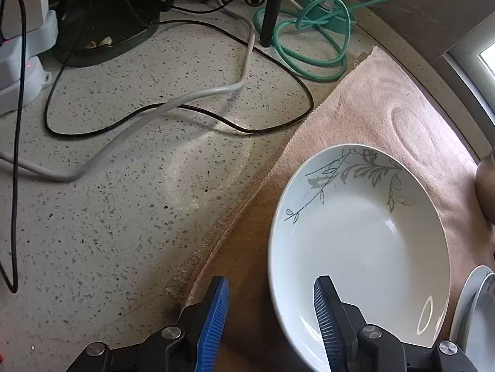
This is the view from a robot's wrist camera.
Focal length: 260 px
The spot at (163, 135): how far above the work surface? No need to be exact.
0 inches
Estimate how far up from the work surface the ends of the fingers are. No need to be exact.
2 inches
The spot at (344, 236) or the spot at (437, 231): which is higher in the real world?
the spot at (437, 231)
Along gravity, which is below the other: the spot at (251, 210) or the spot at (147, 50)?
the spot at (147, 50)
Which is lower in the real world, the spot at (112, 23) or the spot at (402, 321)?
the spot at (112, 23)
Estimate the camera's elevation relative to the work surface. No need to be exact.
7 inches
